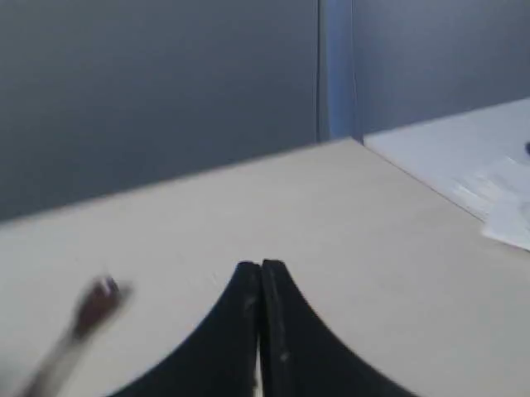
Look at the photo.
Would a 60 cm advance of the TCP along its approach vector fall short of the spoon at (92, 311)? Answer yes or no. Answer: No
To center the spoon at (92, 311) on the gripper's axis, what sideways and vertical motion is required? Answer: 18.3 cm left and 21.8 cm down
